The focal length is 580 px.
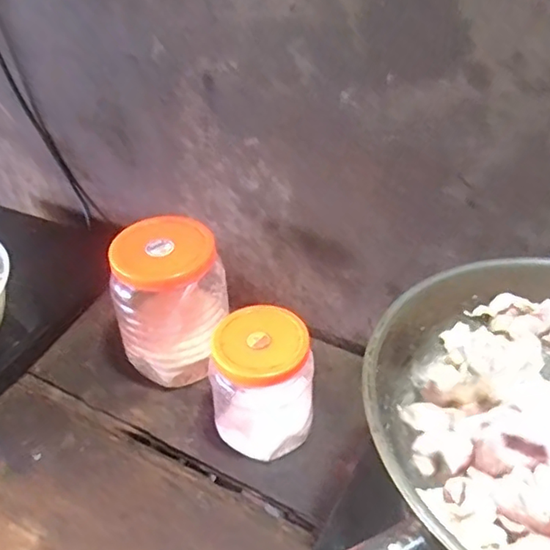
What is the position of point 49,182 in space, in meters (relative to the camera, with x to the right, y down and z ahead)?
(-0.327, -0.134, 0.837)

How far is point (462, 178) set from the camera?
52.2 centimetres

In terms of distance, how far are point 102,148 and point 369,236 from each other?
0.376 metres

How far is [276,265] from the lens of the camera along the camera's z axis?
702 millimetres

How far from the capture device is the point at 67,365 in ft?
2.319

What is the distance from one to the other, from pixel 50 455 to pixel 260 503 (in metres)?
0.229

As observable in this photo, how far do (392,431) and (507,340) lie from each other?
5.68 inches

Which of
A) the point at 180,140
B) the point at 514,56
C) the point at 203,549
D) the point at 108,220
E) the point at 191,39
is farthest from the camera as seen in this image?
the point at 108,220

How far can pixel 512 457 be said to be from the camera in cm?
35.9

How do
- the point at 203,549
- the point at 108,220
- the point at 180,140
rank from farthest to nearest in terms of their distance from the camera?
the point at 108,220
the point at 180,140
the point at 203,549

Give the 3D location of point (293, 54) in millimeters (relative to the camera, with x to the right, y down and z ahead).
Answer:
(17, -202, 529)

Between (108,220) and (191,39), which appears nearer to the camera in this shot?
(191,39)

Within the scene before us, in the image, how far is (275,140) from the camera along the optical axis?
1.947 ft

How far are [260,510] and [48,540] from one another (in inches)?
7.88

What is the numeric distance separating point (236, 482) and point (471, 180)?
0.373 m

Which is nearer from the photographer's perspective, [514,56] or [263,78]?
[514,56]

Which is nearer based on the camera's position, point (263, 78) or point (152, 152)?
point (263, 78)

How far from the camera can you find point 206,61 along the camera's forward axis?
22.57 inches

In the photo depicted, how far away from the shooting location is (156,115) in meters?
0.657

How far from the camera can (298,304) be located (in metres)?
0.716

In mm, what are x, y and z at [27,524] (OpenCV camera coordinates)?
(-237, 239, 552)

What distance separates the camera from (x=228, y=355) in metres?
0.531

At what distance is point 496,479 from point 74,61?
620 mm
